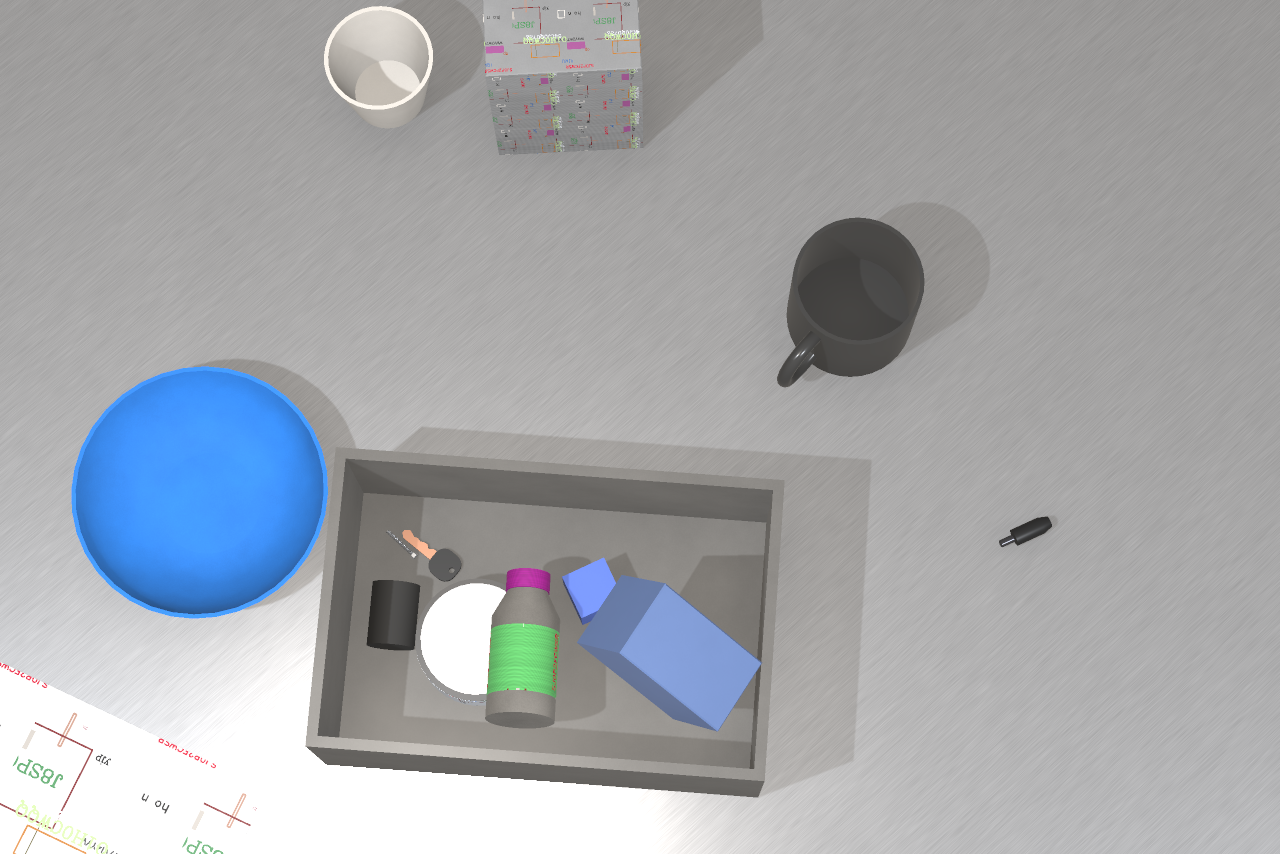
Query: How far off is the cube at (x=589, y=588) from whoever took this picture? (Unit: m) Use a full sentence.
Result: From the lens, the cube at (x=589, y=588) is about 1.93 m away.
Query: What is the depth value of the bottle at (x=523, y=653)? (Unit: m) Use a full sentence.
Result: The range from the camera to the bottle at (x=523, y=653) is 1.87 m.
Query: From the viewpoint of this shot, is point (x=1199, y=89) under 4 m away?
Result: yes
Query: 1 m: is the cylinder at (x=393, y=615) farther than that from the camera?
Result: yes
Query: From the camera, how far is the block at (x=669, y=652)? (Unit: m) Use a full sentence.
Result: The block at (x=669, y=652) sits 1.80 m from the camera.
